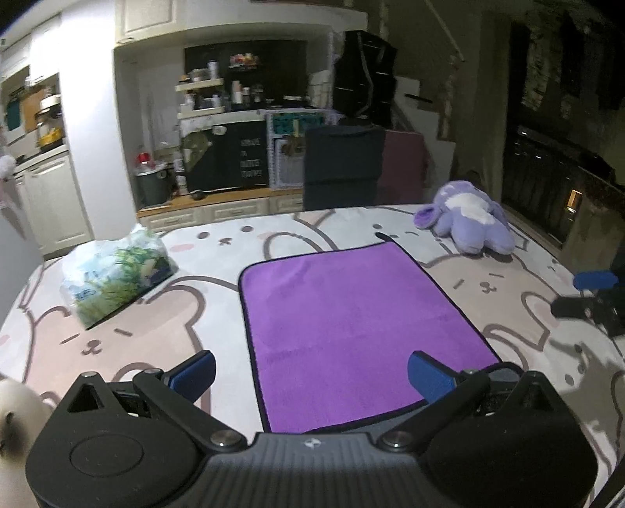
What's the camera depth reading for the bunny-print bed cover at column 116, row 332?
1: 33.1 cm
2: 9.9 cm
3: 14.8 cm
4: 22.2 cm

1

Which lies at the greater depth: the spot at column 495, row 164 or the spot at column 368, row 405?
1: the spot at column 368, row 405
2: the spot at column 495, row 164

2

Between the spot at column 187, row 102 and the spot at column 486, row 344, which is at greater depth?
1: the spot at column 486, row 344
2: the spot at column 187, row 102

2

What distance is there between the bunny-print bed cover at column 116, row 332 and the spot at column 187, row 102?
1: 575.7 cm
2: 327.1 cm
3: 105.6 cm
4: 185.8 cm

4

